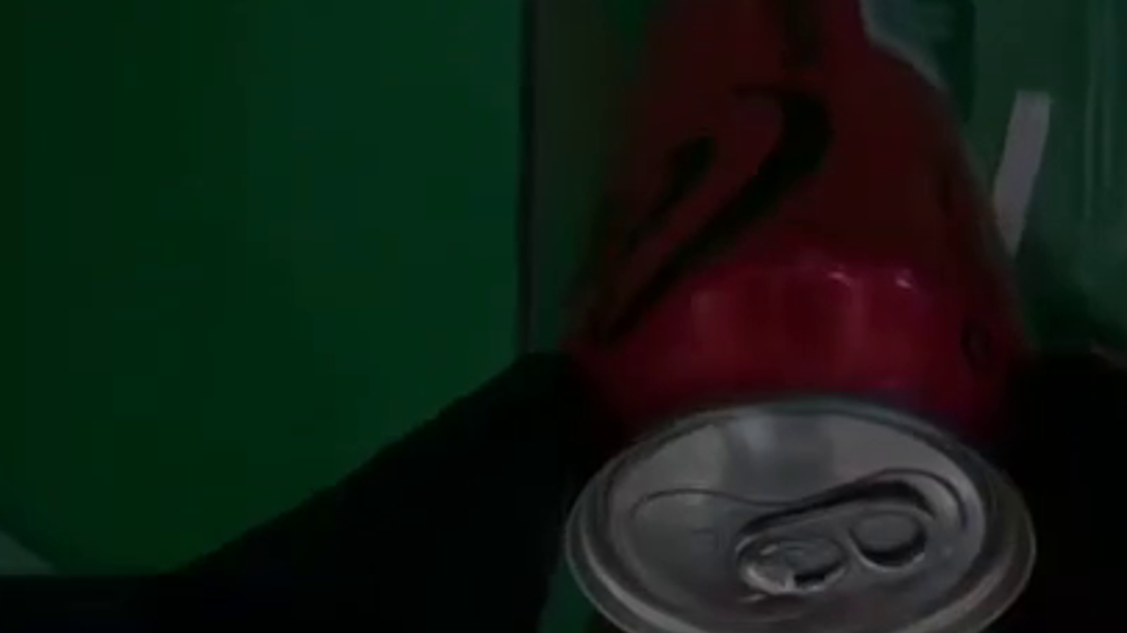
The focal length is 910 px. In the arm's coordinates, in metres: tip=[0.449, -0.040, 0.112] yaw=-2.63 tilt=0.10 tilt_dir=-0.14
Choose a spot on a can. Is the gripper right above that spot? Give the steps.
Can: pixel (806, 545)
Where the gripper would land: (783, 391)
Gap right in the image: about 0.003 m
Gap up in the image: about -0.012 m
Image right, in the arm's axes = (cos(yaw), sin(yaw)) = (cos(-2.63), sin(-2.63)) = (-0.872, -0.490)
Image up, in the arm's axes = (-sin(yaw), cos(yaw)) = (0.490, -0.872)
Move = gap right * image right + gap up * image up = 0.003 * (-0.872, -0.490) + (-0.012) * (0.490, -0.872) = (-0.008, 0.009) m
Goal = tip + move = (0.449, -0.040) + (-0.008, 0.009) = (0.441, -0.031) m
Distance to move = sqrt((-0.008)^2 + 0.009^2) = 0.012 m
Lined up (within 0.02 m)? 0.012 < 0.02, so yes
